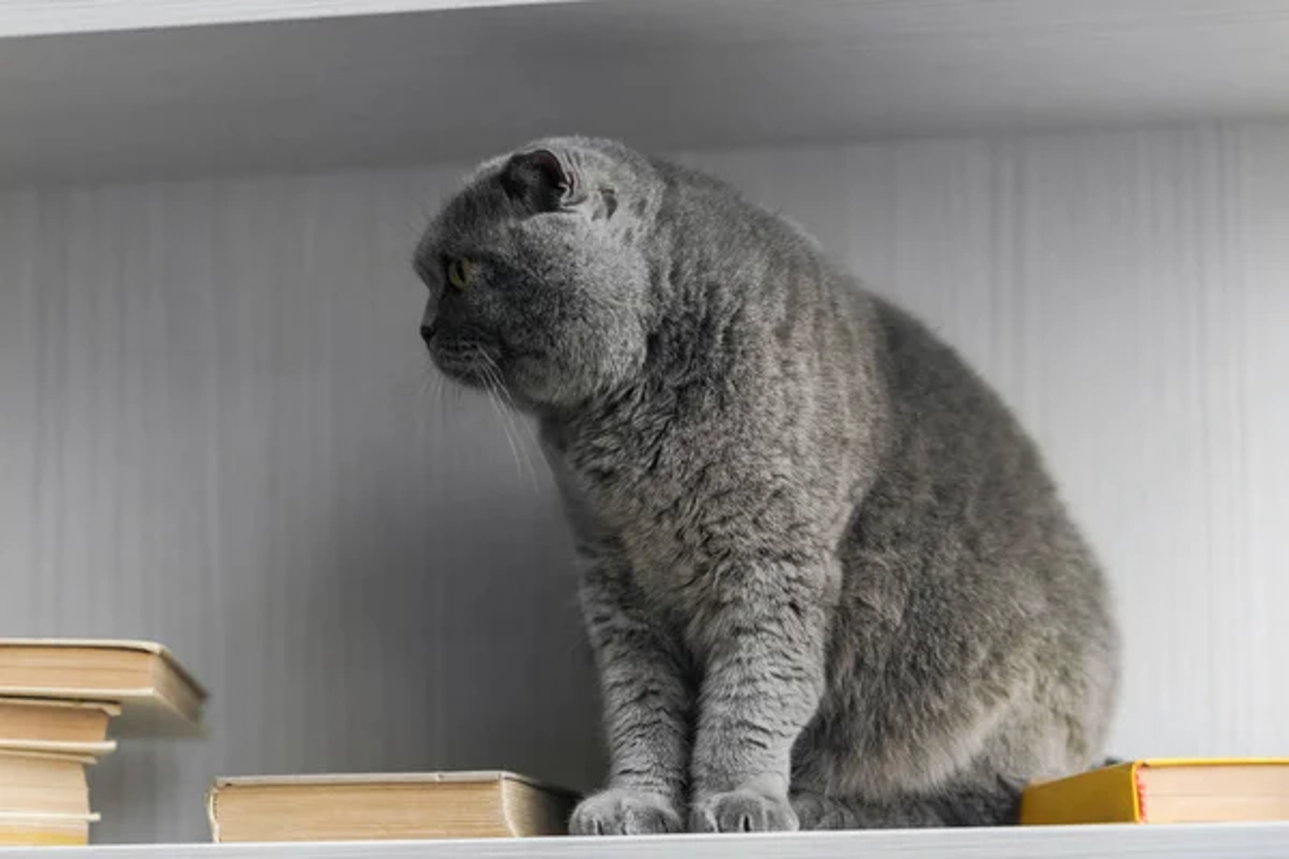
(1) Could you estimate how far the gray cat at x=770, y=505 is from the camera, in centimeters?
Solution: 132.8 cm from the camera.
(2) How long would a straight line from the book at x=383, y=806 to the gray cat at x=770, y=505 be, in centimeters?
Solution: Best guess: 24.3 cm.
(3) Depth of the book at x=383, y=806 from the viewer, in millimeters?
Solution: The camera is 1275 mm from the book at x=383, y=806.
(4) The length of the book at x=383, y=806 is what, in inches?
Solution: I'd put the book at x=383, y=806 at 6.9 in.
